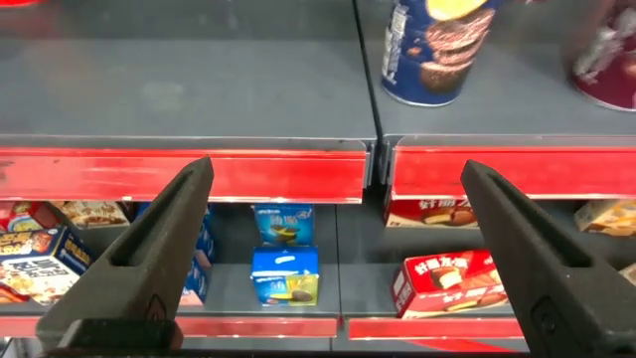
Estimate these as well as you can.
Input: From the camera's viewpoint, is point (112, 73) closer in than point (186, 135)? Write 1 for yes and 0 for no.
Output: 0
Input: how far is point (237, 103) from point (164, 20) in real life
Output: around 16.9 cm
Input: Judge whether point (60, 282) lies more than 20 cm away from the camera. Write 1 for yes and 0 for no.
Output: 1
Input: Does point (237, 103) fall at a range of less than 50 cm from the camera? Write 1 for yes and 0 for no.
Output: 1
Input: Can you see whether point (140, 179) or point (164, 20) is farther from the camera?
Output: point (164, 20)
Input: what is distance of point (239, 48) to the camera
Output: around 31.6 cm
